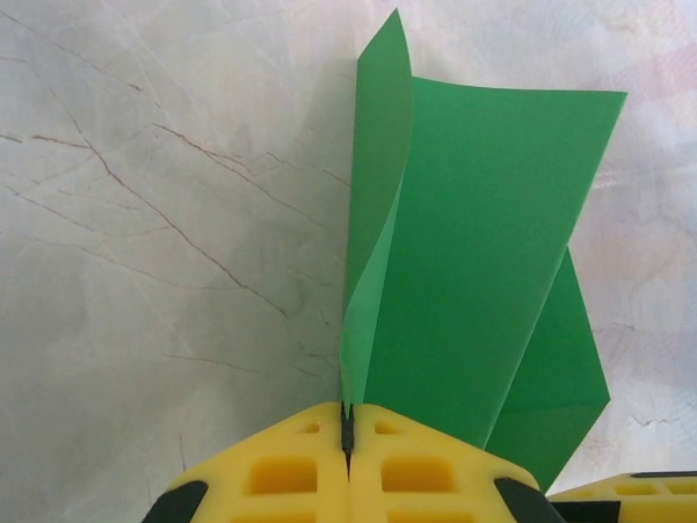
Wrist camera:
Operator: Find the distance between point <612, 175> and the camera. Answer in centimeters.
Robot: Maybe 24.0 centimeters.
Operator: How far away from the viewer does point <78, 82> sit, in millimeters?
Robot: It's 94 millimeters away.
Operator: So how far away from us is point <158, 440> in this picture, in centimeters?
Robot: The depth is 10.0 centimeters.
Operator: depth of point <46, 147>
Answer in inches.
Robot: It's 3.5 inches away.
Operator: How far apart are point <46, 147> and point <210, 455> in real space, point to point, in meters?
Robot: It comes to 0.076 meters.
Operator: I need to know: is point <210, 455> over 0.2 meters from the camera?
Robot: No
